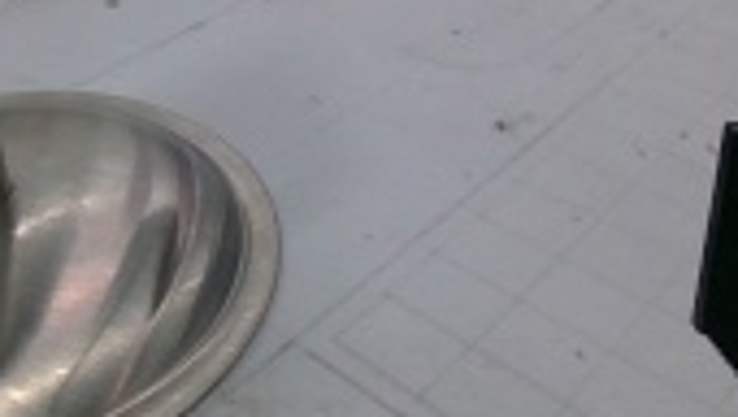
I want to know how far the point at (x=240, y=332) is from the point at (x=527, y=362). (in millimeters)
64 mm.
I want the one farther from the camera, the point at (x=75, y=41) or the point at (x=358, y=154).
The point at (x=75, y=41).
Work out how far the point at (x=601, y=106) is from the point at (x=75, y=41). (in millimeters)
178 mm.
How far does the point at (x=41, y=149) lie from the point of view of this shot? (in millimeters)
263 mm.
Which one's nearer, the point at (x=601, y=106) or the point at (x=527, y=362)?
The point at (x=527, y=362).
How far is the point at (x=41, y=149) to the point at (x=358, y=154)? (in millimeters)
92 mm.
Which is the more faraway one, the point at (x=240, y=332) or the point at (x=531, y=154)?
The point at (x=531, y=154).
